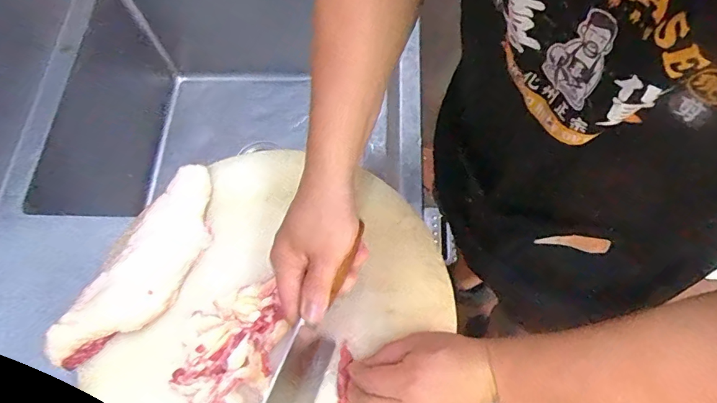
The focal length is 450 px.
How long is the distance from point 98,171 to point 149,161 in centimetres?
14.0

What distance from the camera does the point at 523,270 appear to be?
1.670 ft

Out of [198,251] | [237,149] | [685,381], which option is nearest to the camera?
[685,381]

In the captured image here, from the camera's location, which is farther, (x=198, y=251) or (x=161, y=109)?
(x=161, y=109)

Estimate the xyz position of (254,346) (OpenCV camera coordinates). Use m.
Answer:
(-0.105, 0.146, 0.452)

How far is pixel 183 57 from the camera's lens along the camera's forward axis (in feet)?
3.192

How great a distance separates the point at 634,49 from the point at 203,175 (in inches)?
17.27

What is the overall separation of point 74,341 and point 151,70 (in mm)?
624

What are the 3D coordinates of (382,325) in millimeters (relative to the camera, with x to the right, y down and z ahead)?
(24, 126, 459)

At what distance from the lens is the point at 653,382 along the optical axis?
0.946ft

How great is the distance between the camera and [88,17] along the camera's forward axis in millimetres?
714

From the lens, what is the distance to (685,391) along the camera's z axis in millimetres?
276

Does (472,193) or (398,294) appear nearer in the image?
(398,294)

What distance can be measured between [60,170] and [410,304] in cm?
60.6

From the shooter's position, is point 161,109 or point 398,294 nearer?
point 398,294

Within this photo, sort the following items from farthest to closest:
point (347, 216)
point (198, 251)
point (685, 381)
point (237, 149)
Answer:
1. point (237, 149)
2. point (198, 251)
3. point (347, 216)
4. point (685, 381)

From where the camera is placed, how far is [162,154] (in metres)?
0.910

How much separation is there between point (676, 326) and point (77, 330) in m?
0.497

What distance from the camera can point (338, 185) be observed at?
14.96 inches

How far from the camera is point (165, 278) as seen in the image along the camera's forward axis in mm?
468

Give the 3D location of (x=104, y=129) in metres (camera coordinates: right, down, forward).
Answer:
(-0.444, -0.126, 0.786)

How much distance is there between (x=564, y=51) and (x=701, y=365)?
0.206m

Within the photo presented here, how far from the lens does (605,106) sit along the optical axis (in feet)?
0.800
